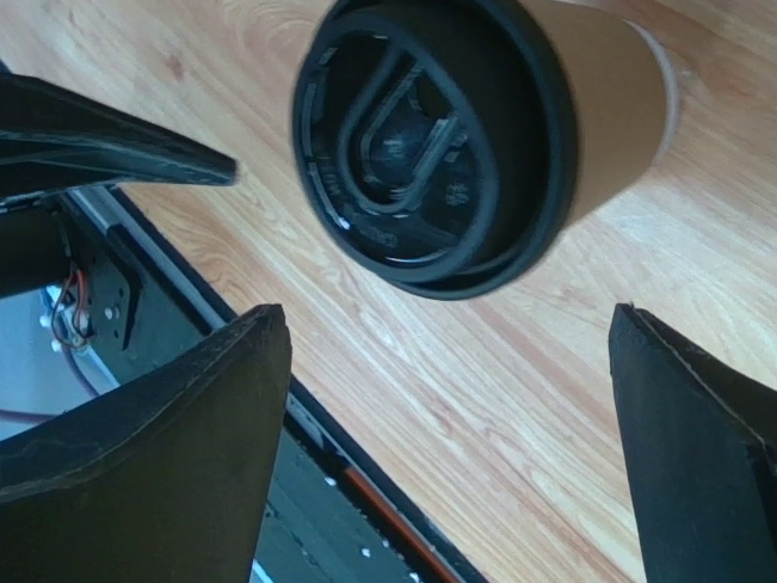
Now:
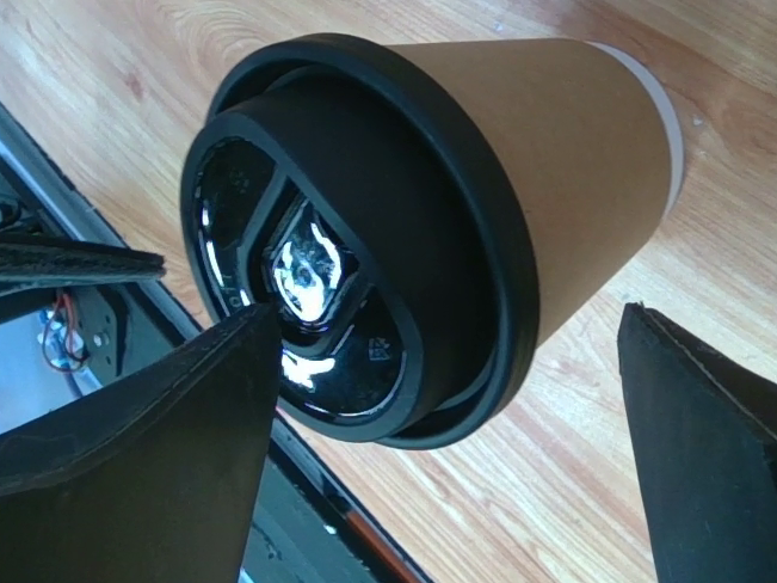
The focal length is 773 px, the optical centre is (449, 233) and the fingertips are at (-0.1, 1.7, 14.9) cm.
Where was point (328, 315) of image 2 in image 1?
[413, 177]
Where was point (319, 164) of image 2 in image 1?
[436, 46]
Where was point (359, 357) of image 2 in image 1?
[437, 204]
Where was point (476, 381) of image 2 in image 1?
[514, 246]
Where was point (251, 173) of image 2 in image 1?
[363, 63]
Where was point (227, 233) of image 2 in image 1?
[333, 115]
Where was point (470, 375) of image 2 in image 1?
[512, 239]
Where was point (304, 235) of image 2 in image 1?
[402, 112]
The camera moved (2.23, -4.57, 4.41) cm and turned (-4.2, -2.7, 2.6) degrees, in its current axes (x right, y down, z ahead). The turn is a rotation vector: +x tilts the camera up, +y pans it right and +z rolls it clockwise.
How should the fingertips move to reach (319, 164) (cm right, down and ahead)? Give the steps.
In image 1: (436, 46)
Lens distortion: small
With the camera's turn undone = (436, 46) rotated by (4.2, 2.7, -2.6) degrees = (463, -15)
Parallax in y = -15 - 164 = -179 px
Pixels from centre = -15 - 233 = -248 px
Depth = (focal length * move down - pixels from centre * move ahead) / parallax = (773 * (-4.57) - (-248) * 4.41) / (-179) = (-3532.61 - (-1093.68)) / (-179) = -2438.93 / (-179) = 13.6 cm
Right of the camera = (x - centre x) * depth / focal length = (319 - 449) * 13.6 / 773 = -2.3 cm
Down from the camera = (y - centre y) * depth / focal length = (164 - 233) * 13.6 / 773 = -1.2 cm
From the fingertips = (right, down, depth) - fingertips = (-2.3, -1.2, 13.6) - (-0.1, 1.7, 14.9) = (-2.2, -2.9, -1.3) cm
Would closing now pinch that exact spot? no
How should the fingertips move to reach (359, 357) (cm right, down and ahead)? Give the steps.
In image 1: (437, 204)
Lens distortion: small
With the camera's turn undone = (437, 204) rotated by (4.2, 2.7, -2.6) degrees = (471, 147)
Parallax in y = 147 - 357 = -210 px
Pixels from centre = 147 - 233 = -86 px
Depth = (focal length * move down - pixels from centre * move ahead) / parallax = (773 * (-4.57) - (-86) * 4.41) / (-210) = (-3532.61 - (-379.26)) / (-210) = -3153.35 / (-210) = 15.0 cm
Right of the camera = (x - centre x) * depth / focal length = (359 - 449) * 15.0 / 773 = -1.7 cm
Down from the camera = (y - centre y) * depth / focal length = (357 - 233) * 15.0 / 773 = 2.4 cm
From the fingertips = (right, down, depth) - fingertips = (-1.7, 2.4, 15.0) - (-0.1, 1.7, 14.9) = (-1.6, 0.7, 0.1) cm
Would closing now pinch that exact spot? yes
